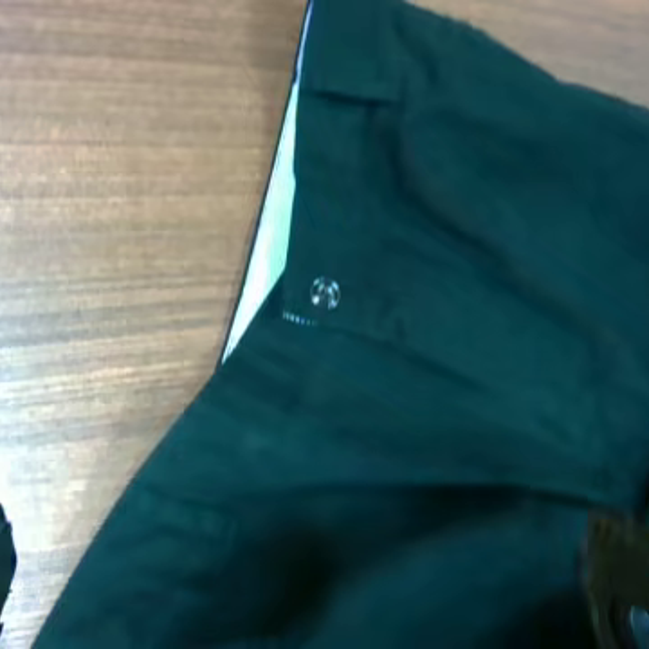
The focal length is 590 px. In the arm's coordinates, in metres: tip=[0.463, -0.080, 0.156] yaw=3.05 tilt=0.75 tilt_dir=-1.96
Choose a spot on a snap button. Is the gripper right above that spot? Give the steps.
Snap button: at (325, 287)
Where the gripper would land: (197, 497)
Error right in the image ≈ 0.055 m
Error up in the image ≈ 0.096 m
Image right, in the arm's axes = (cos(yaw), sin(yaw)) = (cos(3.05), sin(3.05)) = (-0.996, 0.091)
Image up, in the arm's axes = (-sin(yaw), cos(yaw)) = (-0.091, -0.996)
Move = error right * image right + error up * image up = 0.055 * (-0.996, 0.091) + 0.096 * (-0.091, -0.996) = (-0.064, -0.091) m
Goal = tip + move = (0.463, -0.080) + (-0.064, -0.091) = (0.399, -0.171) m
Distance to move = sqrt((-0.064)^2 + (-0.091)^2) = 0.111 m
Lined up (within 0.02 m)? 0.111 >= 0.02, so no
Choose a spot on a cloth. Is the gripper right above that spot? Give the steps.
Cloth: at (557, 341)
Where the gripper would land: (197, 497)
Error right in the image ≈ 0.186 m
Error up in the image ≈ 0.078 m
Image right, in the arm's axes = (cos(yaw), sin(yaw)) = (cos(3.05), sin(3.05)) = (-0.996, 0.091)
Image up, in the arm's axes = (-sin(yaw), cos(yaw)) = (-0.091, -0.996)
Move = error right * image right + error up * image up = 0.186 * (-0.996, 0.091) + 0.078 * (-0.091, -0.996) = (-0.192, -0.061) m
Goal = tip + move = (0.463, -0.080) + (-0.192, -0.061) = (0.271, -0.141) m
Distance to move = sqrt((-0.192)^2 + (-0.061)^2) = 0.201 m
Lined up (within 0.02 m)? 0.201 >= 0.02, so no
